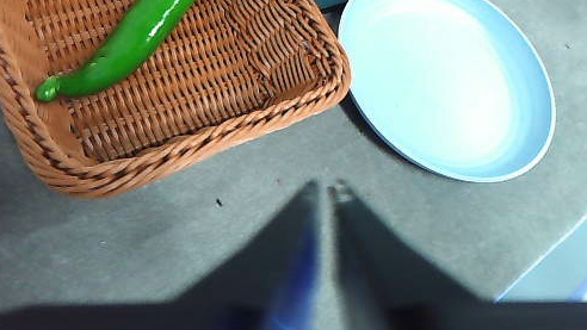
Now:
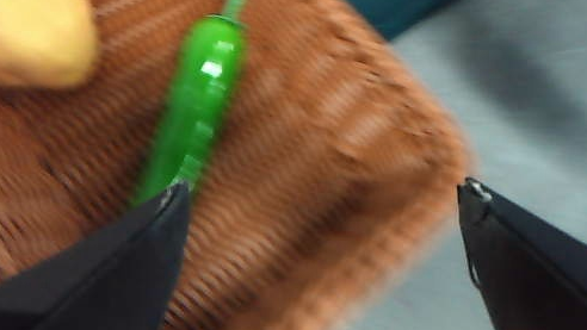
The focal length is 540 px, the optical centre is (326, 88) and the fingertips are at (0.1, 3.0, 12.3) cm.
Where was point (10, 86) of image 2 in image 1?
out of view
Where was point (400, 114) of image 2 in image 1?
[307, 42]
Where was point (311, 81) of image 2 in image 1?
[247, 14]
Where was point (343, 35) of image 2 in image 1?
out of view
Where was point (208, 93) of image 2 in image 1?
out of view
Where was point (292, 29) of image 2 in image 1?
out of view
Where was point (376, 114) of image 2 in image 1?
[290, 40]
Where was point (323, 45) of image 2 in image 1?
out of view
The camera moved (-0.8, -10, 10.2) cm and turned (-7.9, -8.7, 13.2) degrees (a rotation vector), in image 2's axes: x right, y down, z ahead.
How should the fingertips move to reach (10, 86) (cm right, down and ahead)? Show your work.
In image 1: out of view, so can't triangulate
Depth ≈ 27.5 cm
Right of the camera = (x − centre x) × depth ÷ focal length = (10 − 326) × 27.5 ÷ 540 = -16.1 cm
Down from the camera = (y − centre y) × depth ÷ focal length = (86 − 88) × 27.5 ÷ 540 = -0.1 cm
Offset = (right, down, depth) − fingertips = (-16.1, -0.1, 27.5) − (0.1, 3.0, 12.3) = (-16.2, -3.1, 15.2) cm
Between the fingers? no
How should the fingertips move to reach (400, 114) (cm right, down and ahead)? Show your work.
In image 1: (307, 42)
Lens distortion: small
Corrected for the turn = (307, 42) rotated by (7.9, 8.7, -13.2) degrees = (370, -38)
Disparity in y = -38 − 114 = -152 px
Pixels from centre = -38 − 88 = -126 px
Depth = (focal length × move down − pixels from centre × move ahead) ÷ disparity = (540 × (-10) − (-126) × 10.2) ÷ (-152) = (-5400 − (-1285.2)) ÷ (-152) = -4114.8 ÷ (-152) = 27.1 cm
Right of the camera = (x − centre x) × depth ÷ focal length = (400 − 326) × 27.1 ÷ 540 = 3.7 cm
Down from the camera = (y − centre y) × depth ÷ focal length = (114 − 88) × 27.1 ÷ 540 = 1.3 cm
Offset = (right, down, depth) − fingertips = (3.7, 1.3, 27.1) − (0.1, 3.0, 12.3) = (3.6, -1.7, 14.8) cm
Between the fingers? no
